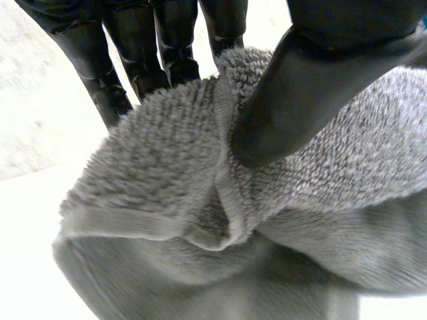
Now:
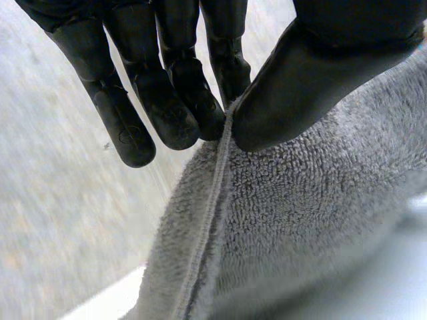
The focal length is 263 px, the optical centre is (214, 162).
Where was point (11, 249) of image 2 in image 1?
out of view
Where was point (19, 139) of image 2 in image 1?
out of view
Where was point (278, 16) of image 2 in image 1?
out of view
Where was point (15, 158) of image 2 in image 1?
out of view
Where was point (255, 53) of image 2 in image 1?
out of view
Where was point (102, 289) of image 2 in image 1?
[55, 165]
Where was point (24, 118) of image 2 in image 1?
out of view
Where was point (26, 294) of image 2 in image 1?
out of view
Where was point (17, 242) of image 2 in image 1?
out of view
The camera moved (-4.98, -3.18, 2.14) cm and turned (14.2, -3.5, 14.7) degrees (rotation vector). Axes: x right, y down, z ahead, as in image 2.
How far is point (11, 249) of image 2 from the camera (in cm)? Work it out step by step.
Same point in image 1: out of view, so can't triangulate
Depth ≈ 46.9 cm
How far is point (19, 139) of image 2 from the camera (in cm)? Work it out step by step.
Same point in image 1: out of view, so can't triangulate
Depth ≈ 49.1 cm
